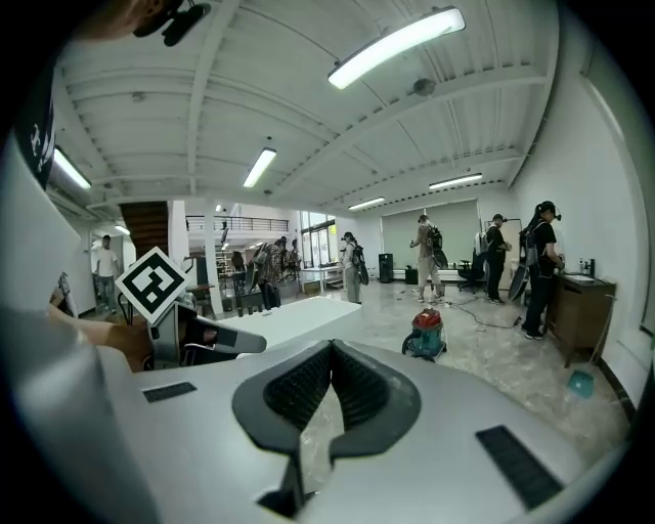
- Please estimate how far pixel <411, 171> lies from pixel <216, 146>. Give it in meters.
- Best guess: 4.045 m.
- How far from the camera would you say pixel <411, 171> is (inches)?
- It's about 123.6 in away.
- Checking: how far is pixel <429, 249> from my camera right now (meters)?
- Approximately 2.909 m.
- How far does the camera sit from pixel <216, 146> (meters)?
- Estimated at 1.835 m.
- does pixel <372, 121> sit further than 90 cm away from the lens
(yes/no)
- Yes.
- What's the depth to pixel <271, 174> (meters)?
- Its depth is about 3.053 m.
